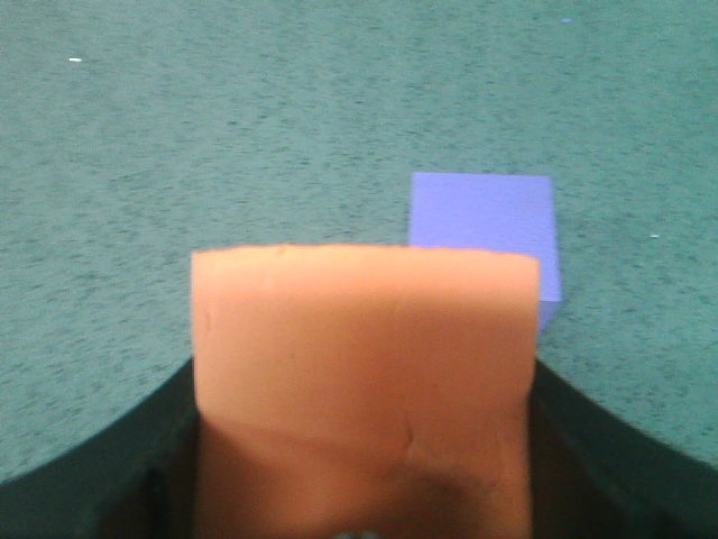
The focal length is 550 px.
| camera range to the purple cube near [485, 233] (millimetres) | 232 |
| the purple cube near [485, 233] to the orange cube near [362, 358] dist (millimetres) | 158 |
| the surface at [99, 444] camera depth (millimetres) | 76 |
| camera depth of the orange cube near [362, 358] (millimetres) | 84 |
